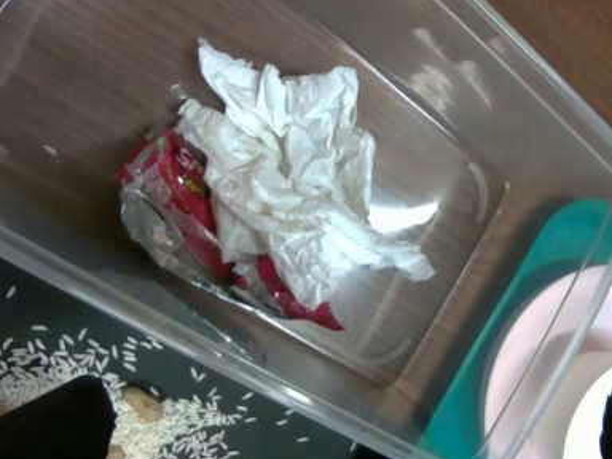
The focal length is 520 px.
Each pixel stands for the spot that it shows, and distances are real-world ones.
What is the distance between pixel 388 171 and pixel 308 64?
0.261ft

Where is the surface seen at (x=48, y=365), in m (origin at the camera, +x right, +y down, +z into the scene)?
(-0.127, 0.068, 0.272)

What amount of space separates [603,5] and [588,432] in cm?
29.7

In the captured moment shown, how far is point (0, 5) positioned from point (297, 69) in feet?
0.480

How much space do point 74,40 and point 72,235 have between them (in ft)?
0.319

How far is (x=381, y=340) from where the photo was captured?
324mm

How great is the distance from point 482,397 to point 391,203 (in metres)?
0.138

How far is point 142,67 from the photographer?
10.93 inches

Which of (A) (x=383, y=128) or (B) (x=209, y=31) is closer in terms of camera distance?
(B) (x=209, y=31)

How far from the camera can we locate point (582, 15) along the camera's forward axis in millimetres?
350

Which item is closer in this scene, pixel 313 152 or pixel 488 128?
pixel 313 152

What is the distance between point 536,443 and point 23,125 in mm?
353

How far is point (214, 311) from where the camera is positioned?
0.943ft

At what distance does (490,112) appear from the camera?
0.926ft

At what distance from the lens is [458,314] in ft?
1.102

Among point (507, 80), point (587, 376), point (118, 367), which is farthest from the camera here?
point (587, 376)

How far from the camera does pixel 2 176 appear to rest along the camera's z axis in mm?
266

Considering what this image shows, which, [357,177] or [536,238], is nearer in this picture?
[357,177]

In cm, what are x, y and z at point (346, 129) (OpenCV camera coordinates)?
(2.2, -5.2, 26.9)

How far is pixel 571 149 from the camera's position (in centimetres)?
26.3

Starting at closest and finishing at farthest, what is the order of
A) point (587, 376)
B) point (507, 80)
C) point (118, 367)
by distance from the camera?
point (507, 80) < point (118, 367) < point (587, 376)

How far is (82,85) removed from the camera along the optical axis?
272 mm

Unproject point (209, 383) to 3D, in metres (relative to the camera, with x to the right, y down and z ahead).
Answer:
(-0.052, 0.085, 0.295)
